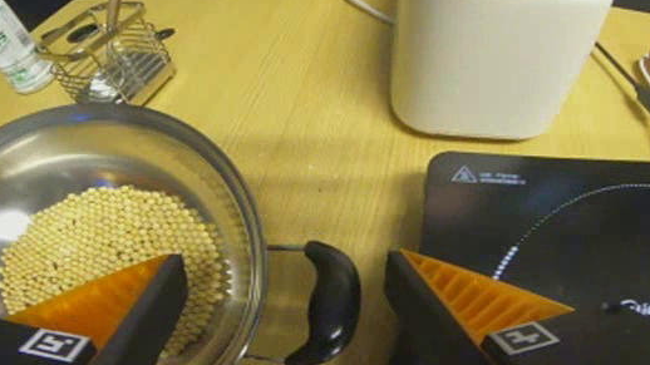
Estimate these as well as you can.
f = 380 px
How far would I have to move to get from the spot at column 483, row 322 to the spot at column 538, row 174 in a straight line? Report lengths in cm. Roughly is fine.

About 14 cm apart.

Now find how far the spot at column 320, row 84 is from the spot at column 99, row 297. Report lengths in cm. Roughly is fine.

It comes to 27 cm.

Does the spot at column 483, row 322 lie beyond 7 cm of the camera?

yes

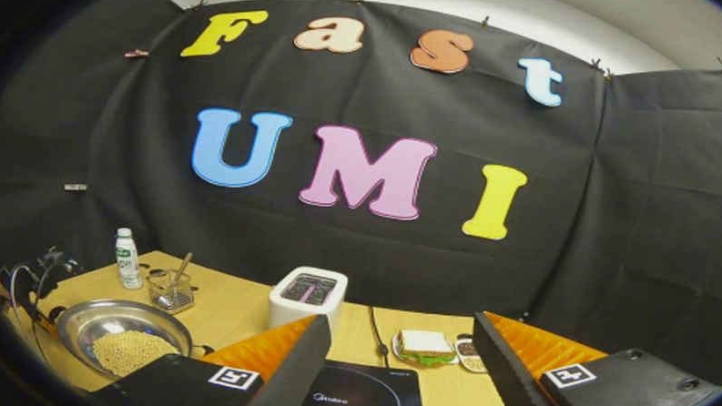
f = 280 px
How far would I have to move to get from the spot at column 255, row 310 to the spot at column 483, row 62 in a straight line? Report lengths in cm. Roughly is fine.

About 102 cm apart.

Now find how far the spot at column 388, row 289 is from the spot at column 615, row 313. Report lengths in cm. Roughly is fine.

It comes to 78 cm.

Does the spot at column 349, row 33 lie beyond 49 cm of the camera?

yes

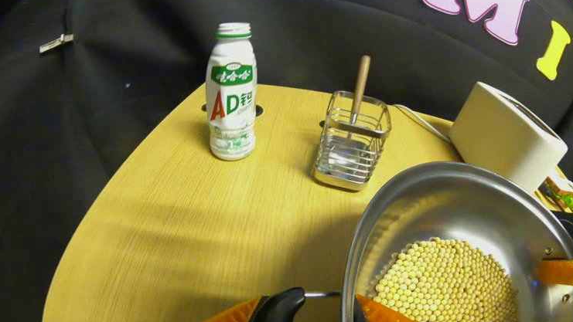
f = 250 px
How far would I have to move to get from the spot at column 175, row 215 to the spot at column 352, row 5 in a straight line? Report lengths in cm. Roughly is fine.

About 60 cm apart.

Now find how far the spot at column 454, row 244 is from the spot at column 177, row 232. Report lengths in cm. Roughly is fine.

It comes to 27 cm.

Does the spot at column 171, row 187 lie beyond 60 cm of the camera?

no

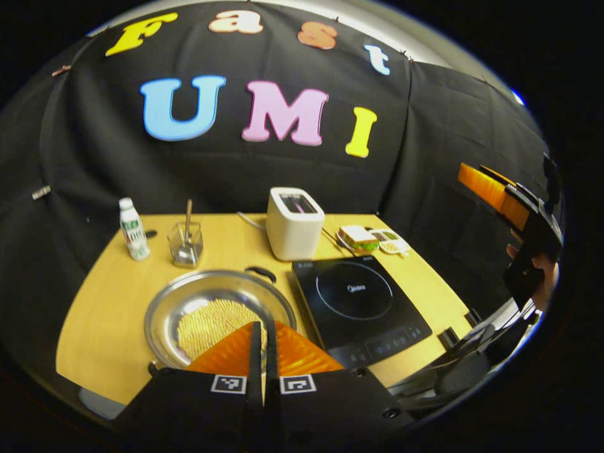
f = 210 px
How far would I have to move to get from the spot at column 338, row 242 to the spot at column 186, row 88 in a straight line? Report lengths in cm. Roughly is fine.

About 88 cm apart.

Now find how far the spot at column 133, row 338 is from the spot at column 301, row 346. Report lengths in cm. Roughly is fine.

It comes to 39 cm.

Does the spot at column 286, row 157 lie beyond 40 cm of the camera?

yes

